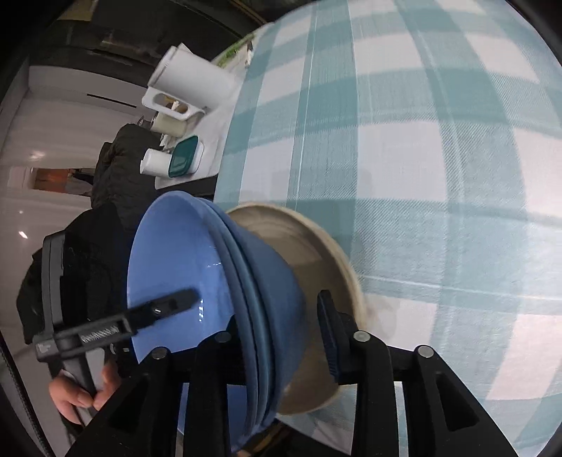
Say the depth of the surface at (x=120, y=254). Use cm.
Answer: 48.7
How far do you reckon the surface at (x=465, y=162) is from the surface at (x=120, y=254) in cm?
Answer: 74.1
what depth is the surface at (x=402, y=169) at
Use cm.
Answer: 14.9
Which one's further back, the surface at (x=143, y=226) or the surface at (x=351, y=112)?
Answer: surface at (x=351, y=112)
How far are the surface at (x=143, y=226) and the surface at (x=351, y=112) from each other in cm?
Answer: 21.2
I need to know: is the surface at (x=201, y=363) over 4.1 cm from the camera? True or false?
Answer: true
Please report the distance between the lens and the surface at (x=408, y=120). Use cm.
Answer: 14.4
